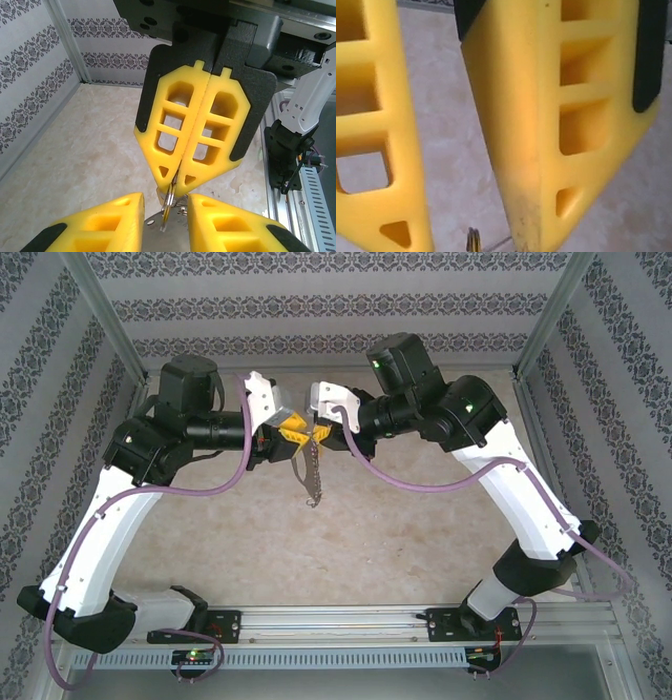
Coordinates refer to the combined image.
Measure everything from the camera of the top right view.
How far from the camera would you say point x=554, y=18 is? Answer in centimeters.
about 7.5cm
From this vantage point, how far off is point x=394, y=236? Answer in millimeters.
about 74mm
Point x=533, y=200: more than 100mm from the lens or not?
no
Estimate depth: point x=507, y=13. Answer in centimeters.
about 8.7cm
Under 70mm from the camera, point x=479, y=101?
no
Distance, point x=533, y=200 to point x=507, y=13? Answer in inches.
about 1.5in
